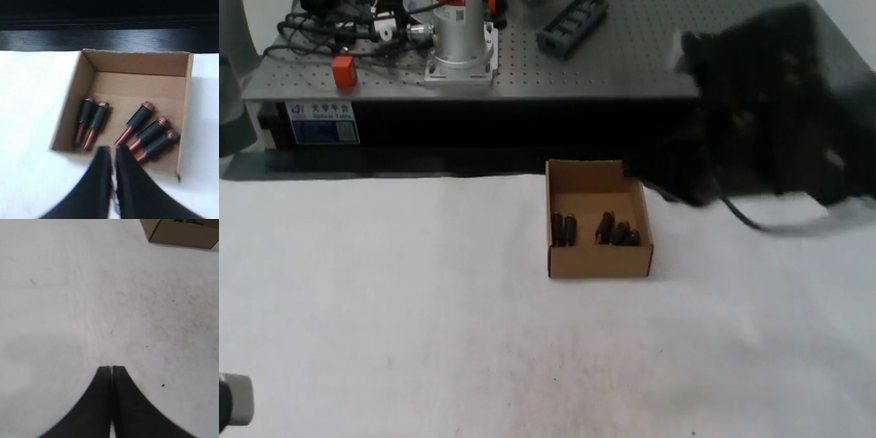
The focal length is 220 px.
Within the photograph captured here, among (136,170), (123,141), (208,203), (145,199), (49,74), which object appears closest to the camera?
(145,199)

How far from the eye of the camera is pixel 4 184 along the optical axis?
12.26 inches

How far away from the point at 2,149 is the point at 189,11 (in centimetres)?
39.1

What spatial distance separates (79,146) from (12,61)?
0.22m

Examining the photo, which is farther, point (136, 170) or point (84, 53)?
point (84, 53)

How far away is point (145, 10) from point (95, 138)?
0.27 meters

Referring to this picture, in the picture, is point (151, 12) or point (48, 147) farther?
point (151, 12)

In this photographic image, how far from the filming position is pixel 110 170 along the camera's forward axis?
99mm

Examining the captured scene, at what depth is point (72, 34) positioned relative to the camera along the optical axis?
0.43 m

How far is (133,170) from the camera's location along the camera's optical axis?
9.5cm

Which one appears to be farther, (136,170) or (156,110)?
(156,110)

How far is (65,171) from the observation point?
30.0 centimetres

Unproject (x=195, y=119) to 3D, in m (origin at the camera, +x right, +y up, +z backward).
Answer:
(0.112, -0.013, -0.293)

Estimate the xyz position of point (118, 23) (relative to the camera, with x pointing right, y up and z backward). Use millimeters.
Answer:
(17, 169, -429)

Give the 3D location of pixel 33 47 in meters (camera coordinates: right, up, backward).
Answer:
(-0.150, 0.122, -0.435)

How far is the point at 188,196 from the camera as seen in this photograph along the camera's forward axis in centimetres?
25.5

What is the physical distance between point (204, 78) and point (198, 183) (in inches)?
5.68

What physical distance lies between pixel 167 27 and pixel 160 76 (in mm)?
132

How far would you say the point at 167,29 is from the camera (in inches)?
15.49

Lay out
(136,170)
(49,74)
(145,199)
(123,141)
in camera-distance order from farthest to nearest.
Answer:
(49,74) > (123,141) > (136,170) > (145,199)

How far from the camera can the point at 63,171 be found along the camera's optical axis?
0.987 feet

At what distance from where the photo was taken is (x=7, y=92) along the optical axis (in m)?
0.39

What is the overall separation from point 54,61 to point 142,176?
0.34m
